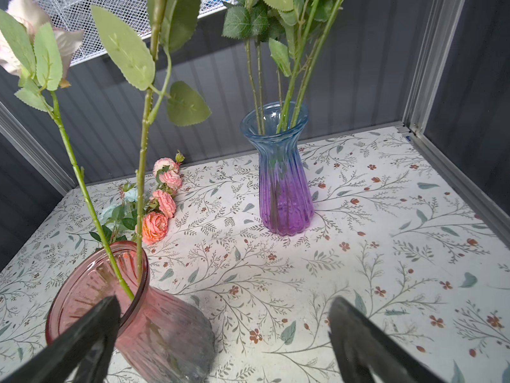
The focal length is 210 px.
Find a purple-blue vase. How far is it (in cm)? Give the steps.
Pixel: (285, 198)
Endpoints: (273, 103), (280, 235)
Size in the image = √((280 - 273)² + (235 - 103)²) = 132 px
Real size ≈ 22.4 cm
Distance from the camera = focal length · real size / size in the image = 210 · 22.4 / 132 = 35.6 cm
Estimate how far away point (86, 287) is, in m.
0.224
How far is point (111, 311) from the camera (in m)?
0.086
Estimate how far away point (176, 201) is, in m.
0.606
